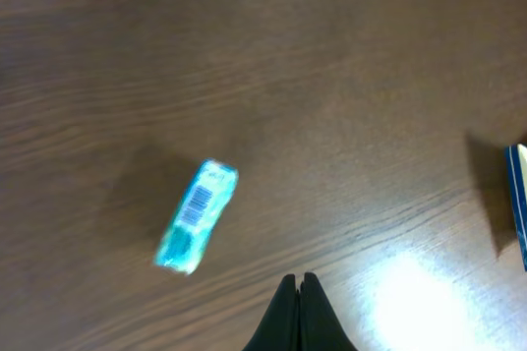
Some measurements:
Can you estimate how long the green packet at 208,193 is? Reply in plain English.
About 7 cm, I think.
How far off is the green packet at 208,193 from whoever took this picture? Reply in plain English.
That's 21 cm.
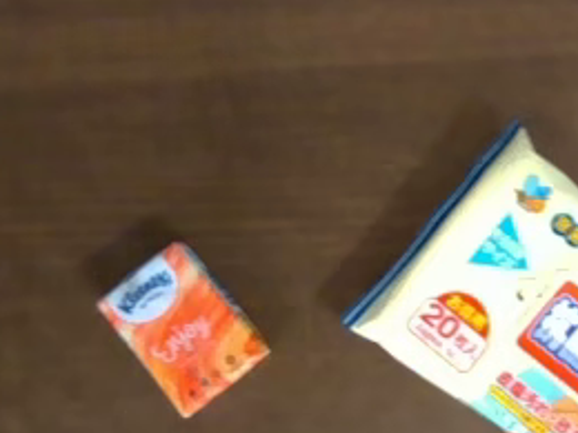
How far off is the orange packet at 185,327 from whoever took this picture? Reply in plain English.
That's 36 cm.
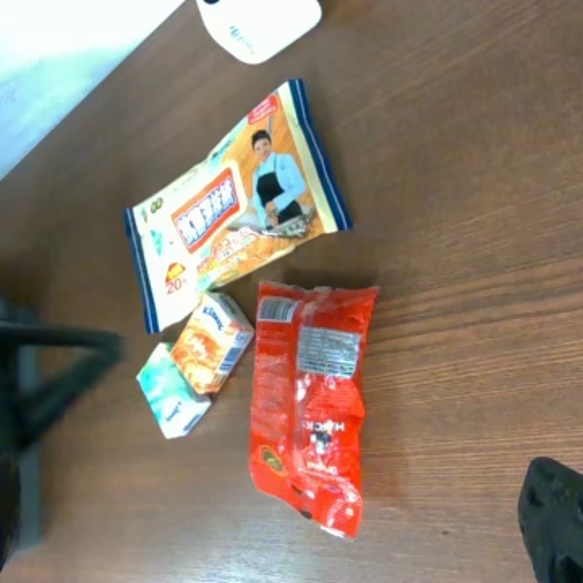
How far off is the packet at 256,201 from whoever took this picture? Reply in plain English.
That's 42 cm.
